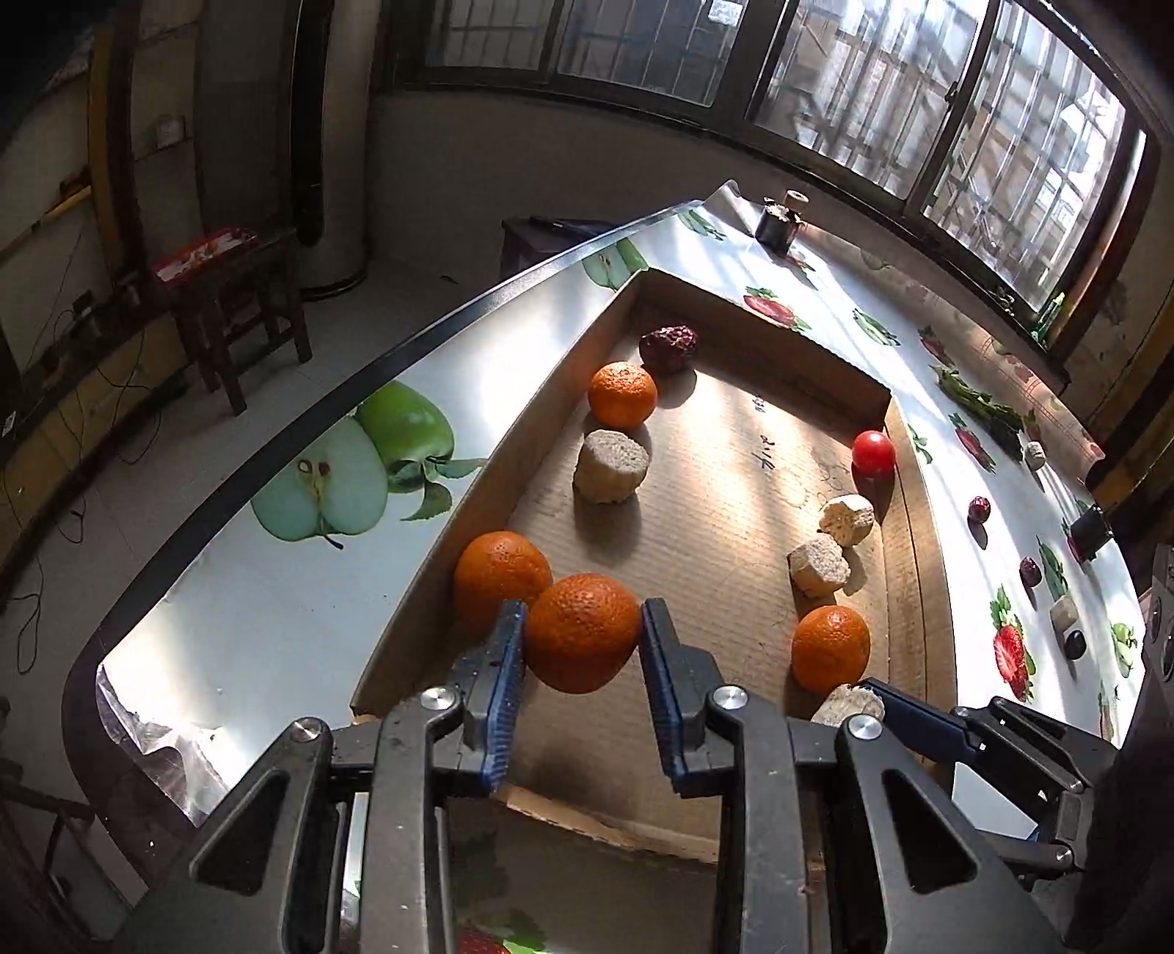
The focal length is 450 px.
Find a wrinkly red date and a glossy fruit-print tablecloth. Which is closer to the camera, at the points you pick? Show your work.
Wrinkly red date: at (668, 347), depth ~ 24.2 cm
Glossy fruit-print tablecloth: at (221, 610), depth ~ 11.1 cm
Compare the depths: 11.1 < 24.2
Answer: glossy fruit-print tablecloth
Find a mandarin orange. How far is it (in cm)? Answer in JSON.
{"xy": [582, 633], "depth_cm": 10.6}
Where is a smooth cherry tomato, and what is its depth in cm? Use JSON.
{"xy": [874, 453], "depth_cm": 23.5}
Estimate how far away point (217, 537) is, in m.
0.121
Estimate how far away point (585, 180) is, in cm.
118.2
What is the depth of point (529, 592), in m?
0.133
